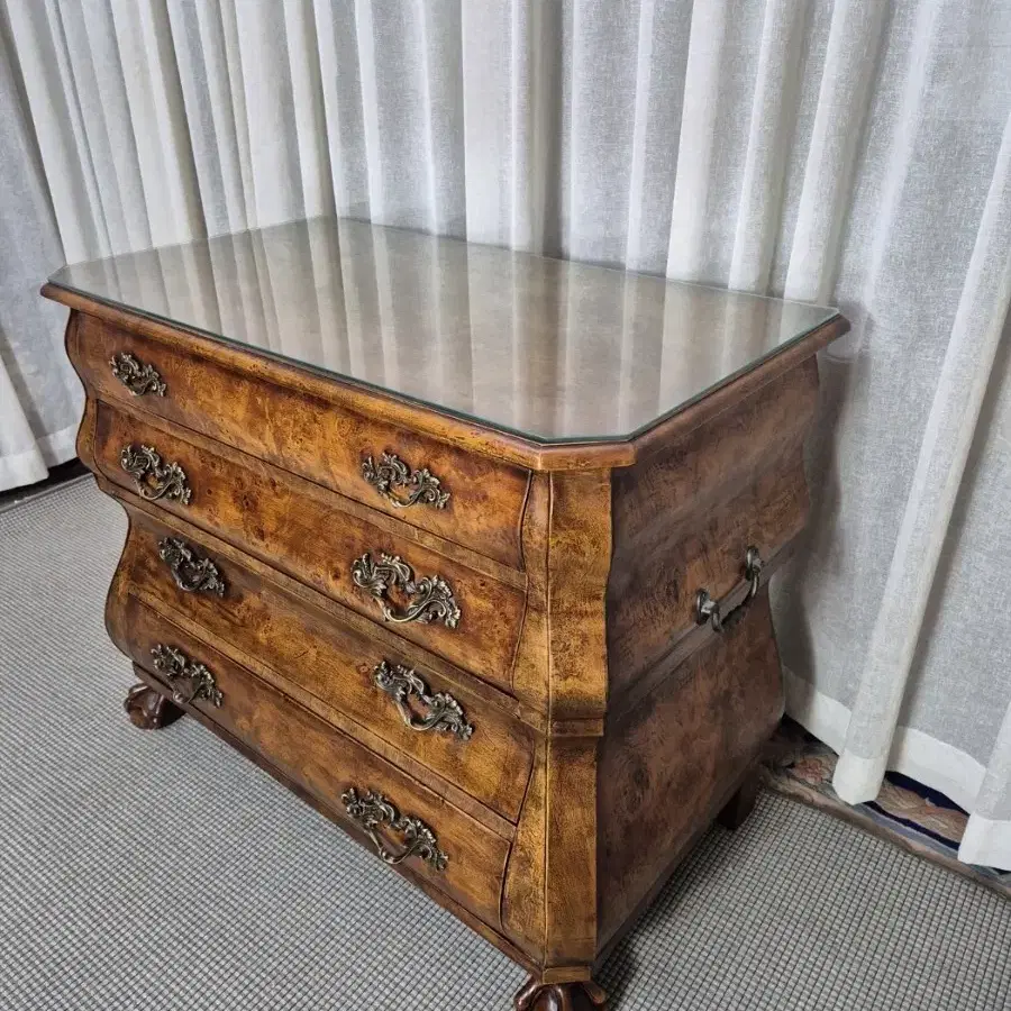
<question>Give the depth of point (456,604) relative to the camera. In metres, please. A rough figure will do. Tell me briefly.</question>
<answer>Roughly 1.5 metres from the viewpoint.</answer>
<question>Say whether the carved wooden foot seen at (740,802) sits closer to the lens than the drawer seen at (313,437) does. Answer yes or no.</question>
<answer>no</answer>
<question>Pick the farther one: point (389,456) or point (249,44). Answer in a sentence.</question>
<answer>Point (249,44) is the farther one.</answer>
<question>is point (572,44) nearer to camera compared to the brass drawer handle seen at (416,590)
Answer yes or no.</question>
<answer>no</answer>
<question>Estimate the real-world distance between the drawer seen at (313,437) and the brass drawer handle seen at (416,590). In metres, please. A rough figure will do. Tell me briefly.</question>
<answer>roughly 0.2 metres</answer>
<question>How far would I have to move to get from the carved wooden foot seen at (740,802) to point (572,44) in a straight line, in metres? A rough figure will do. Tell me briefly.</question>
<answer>1.0 metres or so.</answer>
